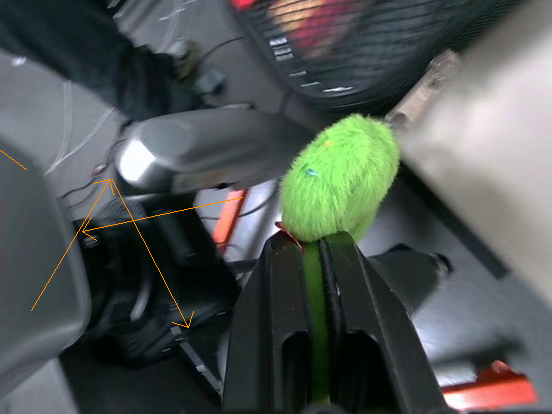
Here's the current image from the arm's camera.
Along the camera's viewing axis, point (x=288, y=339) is 6.1 cm out.
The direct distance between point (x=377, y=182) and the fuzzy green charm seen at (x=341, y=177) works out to 1.3 cm.
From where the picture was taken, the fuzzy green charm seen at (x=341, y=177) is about 8.5 cm away.
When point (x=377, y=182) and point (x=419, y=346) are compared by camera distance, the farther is point (x=377, y=182).
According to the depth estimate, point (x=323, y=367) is 6.6 cm from the camera.
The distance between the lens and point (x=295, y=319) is 6.3 cm.
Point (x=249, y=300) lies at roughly 6.8 cm from the camera.
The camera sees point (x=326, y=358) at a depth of 6.6 cm.
